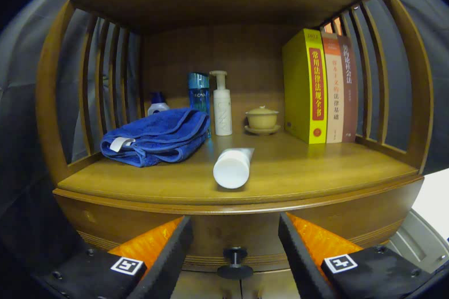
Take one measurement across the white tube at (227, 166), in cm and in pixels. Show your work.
Physical size ≈ 3.4 cm
Opposite edges: (215, 164), (249, 170)
Size in the image = √((249 − 215)² + (170 − 164)²) = 35 px
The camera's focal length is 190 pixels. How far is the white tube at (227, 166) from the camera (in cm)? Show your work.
Depth = focal length × physical size ÷ size in the image = 190 × 3.4 ÷ 35 = 18.5 cm
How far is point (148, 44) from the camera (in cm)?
46.8
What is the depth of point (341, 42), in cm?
30.9
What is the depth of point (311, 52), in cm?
31.8
